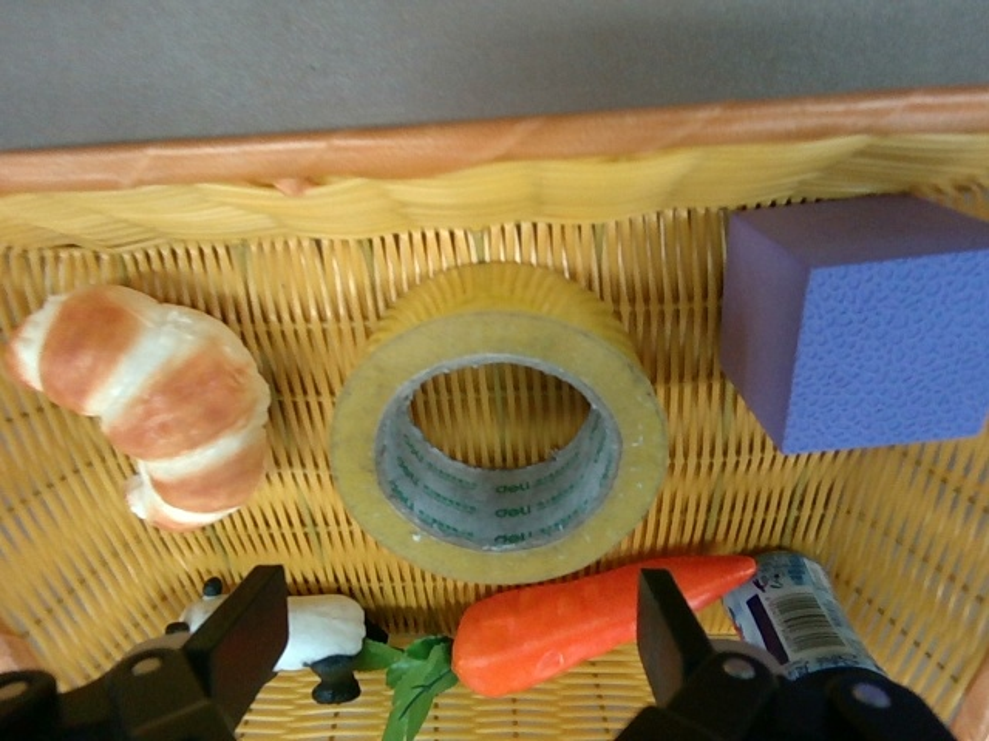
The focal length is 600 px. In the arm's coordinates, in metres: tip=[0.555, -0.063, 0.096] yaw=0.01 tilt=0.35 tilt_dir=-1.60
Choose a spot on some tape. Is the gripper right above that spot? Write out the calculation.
Tape: at (489, 525)
Going straight down, the gripper lands at: (476, 428)
Error right in the image ≈ 0.006 m
Error up in the image ≈ -0.022 m
Image right, in the arm's axes = (cos(yaw), sin(yaw)) = (cos(0.01), sin(0.01)) = (1.000, 0.010)
Image up, in the arm's axes = (-sin(yaw), cos(yaw)) = (-0.010, 1.000)
Move = error right * image right + error up * image up = 0.006 * (1.000, 0.010) + (-0.022) * (-0.010, 1.000) = (0.006, -0.022) m
New position = tip + move = (0.555, -0.063) + (0.006, -0.022) = (0.561, -0.085) m
Distance to move = sqrt(0.006^2 + (-0.022)^2) = 0.023 m
Lined up (within 0.02 m)? 0.023 >= 0.02, so no
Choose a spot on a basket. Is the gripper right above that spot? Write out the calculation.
Basket: at (303, 258)
Going straight down, the gripper lands at: (476, 428)
Error right in the image ≈ -0.061 m
Error up in the image ≈ 0.074 m
Image right, in the arm's axes = (cos(yaw), sin(yaw)) = (cos(0.01), sin(0.01)) = (1.000, 0.010)
Image up, in the arm's axes = (-sin(yaw), cos(yaw)) = (-0.010, 1.000)
Move = error right * image right + error up * image up = -0.061 * (1.000, 0.010) + 0.074 * (-0.010, 1.000) = (-0.062, 0.073) m
New position = tip + move = (0.555, -0.063) + (-0.062, 0.073) = (0.493, 0.010) m
Distance to move = sqrt((-0.062)^2 + 0.073^2) = 0.096 m
Lined up (within 0.02 m)? 0.096 >= 0.02, so no
